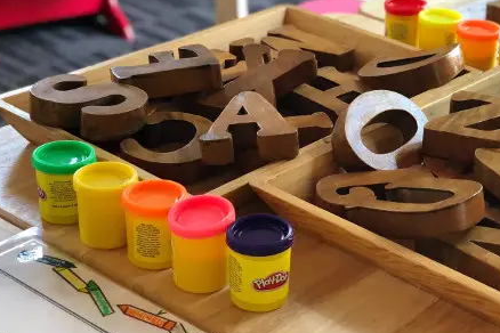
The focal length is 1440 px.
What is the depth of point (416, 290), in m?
1.31
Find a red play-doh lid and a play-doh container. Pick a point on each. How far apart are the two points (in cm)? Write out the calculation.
Red play-doh lid: pixel (201, 217), depth ≈ 130.5 cm
Play-doh container: pixel (200, 242), depth ≈ 128.0 cm
Difference across the image ≈ 2.1 cm
Depth difference = 130.5 - 128.0 = 2.5 cm
Distance = √(difference across the image² + depth difference²) = √(2.1² + 2.5²) = 3.3 cm
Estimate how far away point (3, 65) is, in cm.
308.8
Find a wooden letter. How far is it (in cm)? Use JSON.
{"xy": [403, 202], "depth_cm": 137.0}
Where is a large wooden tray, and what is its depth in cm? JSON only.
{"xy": [209, 40], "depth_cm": 171.9}
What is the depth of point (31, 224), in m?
1.38
